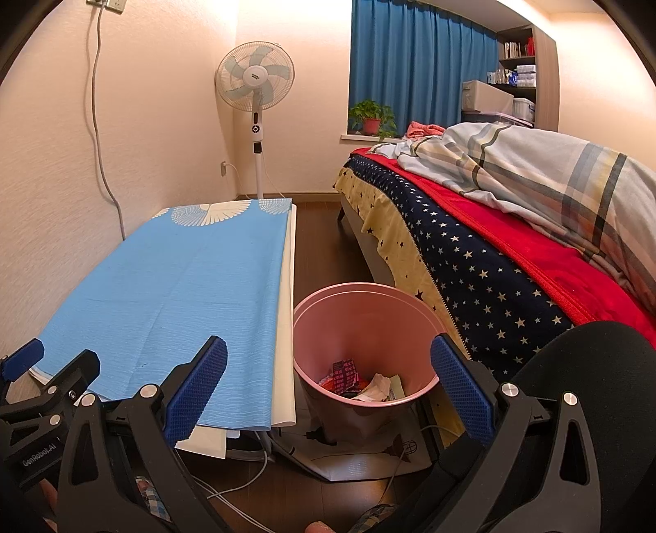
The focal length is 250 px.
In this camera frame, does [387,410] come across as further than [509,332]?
Yes

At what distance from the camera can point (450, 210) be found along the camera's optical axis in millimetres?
381

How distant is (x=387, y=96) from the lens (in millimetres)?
1907

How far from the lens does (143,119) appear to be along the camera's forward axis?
50.8cm

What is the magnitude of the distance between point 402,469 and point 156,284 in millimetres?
592

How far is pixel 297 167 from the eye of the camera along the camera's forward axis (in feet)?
5.411

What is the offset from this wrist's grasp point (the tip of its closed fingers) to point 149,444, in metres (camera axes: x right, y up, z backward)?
(-0.048, -0.009, 0.088)

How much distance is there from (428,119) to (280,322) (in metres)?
2.512

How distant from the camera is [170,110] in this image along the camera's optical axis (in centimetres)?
65.2

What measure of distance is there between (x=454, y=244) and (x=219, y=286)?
14.47 inches

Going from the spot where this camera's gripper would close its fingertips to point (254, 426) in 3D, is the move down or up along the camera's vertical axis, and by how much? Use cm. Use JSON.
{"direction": "down", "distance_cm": 11.2}

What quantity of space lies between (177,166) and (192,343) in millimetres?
822

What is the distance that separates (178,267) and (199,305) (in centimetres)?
14.6

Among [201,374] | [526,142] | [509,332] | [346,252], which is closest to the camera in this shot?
[201,374]

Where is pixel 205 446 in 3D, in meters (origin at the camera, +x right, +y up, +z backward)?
(-0.120, -0.175, -0.181)

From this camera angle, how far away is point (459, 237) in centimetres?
32.7

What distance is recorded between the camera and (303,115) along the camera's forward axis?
1451mm

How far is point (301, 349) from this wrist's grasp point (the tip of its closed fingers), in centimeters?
31.3

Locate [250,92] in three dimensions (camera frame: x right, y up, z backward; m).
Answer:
(-0.426, 0.983, -1.102)

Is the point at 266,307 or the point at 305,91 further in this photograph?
the point at 305,91

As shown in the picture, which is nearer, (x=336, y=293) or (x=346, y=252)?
(x=336, y=293)

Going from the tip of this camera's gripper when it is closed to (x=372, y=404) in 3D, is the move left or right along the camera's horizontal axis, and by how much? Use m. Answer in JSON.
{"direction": "right", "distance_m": 0.051}

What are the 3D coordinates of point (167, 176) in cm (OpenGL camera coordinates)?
(-57.4, 33.5, -72.8)

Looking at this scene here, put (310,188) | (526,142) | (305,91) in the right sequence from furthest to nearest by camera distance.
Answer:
(310,188) → (305,91) → (526,142)

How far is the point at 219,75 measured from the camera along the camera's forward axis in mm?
974

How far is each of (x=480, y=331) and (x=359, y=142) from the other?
1.649m

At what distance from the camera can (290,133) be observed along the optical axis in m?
1.511
